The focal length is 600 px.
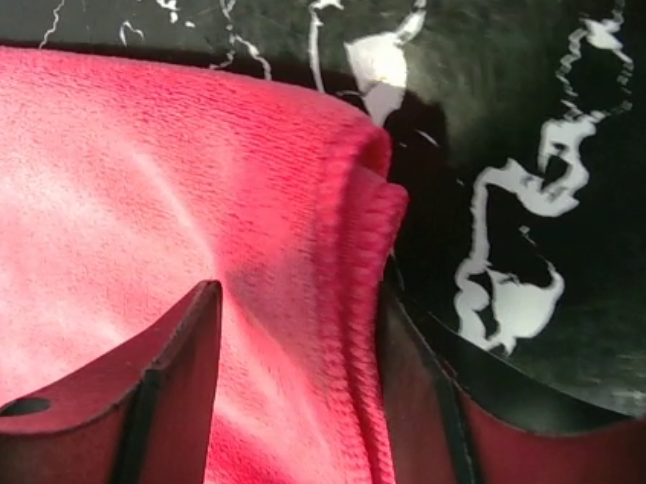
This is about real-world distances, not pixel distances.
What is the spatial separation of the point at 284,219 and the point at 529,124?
5.4 cm

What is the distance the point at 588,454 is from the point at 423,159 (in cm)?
9.6

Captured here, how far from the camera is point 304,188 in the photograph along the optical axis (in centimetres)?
12.2

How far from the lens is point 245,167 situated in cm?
13.0

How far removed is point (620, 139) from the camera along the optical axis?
0.380 feet

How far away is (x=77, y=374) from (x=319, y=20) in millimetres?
92

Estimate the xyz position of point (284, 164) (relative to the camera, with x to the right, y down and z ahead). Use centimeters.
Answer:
(-0.8, -1.6, 12.4)

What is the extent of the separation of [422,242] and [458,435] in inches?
2.93

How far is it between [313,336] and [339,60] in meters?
0.06

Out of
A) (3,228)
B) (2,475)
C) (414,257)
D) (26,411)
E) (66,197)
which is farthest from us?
(3,228)

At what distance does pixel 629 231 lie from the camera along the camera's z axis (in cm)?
12.1

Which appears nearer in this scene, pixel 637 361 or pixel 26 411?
pixel 26 411

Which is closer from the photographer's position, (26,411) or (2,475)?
(2,475)

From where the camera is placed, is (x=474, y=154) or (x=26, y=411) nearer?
(x=26, y=411)

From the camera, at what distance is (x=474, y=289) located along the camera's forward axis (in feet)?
0.46

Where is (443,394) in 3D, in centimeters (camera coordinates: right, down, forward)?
(1.6, 2.1, 8.3)

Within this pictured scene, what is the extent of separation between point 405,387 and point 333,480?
0.187 ft

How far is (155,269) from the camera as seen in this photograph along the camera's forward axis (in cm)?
16.5

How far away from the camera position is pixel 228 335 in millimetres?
155

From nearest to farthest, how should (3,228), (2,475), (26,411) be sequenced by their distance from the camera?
1. (2,475)
2. (26,411)
3. (3,228)

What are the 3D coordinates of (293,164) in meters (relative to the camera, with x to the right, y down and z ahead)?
(-0.006, -0.016, 0.123)

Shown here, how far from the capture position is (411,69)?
0.424 ft

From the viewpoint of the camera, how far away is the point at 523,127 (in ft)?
0.40
